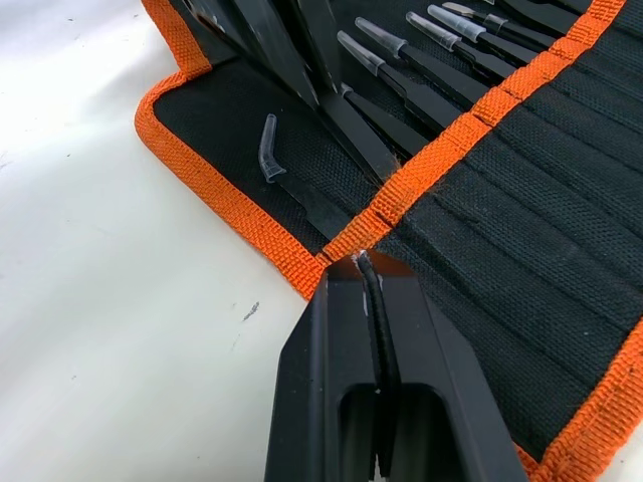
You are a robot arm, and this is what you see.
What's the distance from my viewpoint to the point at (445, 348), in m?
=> Depth: 0.064 m.
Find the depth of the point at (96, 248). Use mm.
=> Roughly 124 mm.
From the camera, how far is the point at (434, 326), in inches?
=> I'd estimate 2.6 in.
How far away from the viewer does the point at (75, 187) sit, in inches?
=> About 5.4 in.
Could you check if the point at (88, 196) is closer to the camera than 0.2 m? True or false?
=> true
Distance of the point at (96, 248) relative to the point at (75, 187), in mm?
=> 28 mm or so.
